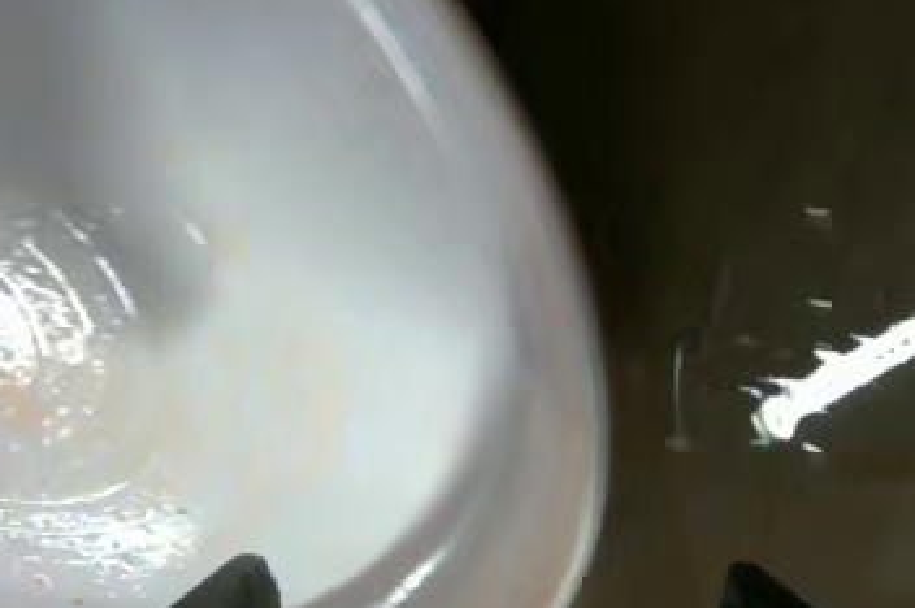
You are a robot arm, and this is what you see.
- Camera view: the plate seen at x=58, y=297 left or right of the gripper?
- Left.
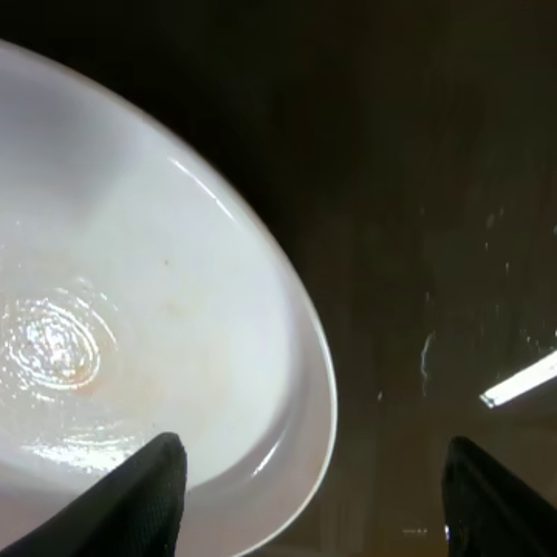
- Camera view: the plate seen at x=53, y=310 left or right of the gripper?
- Left.
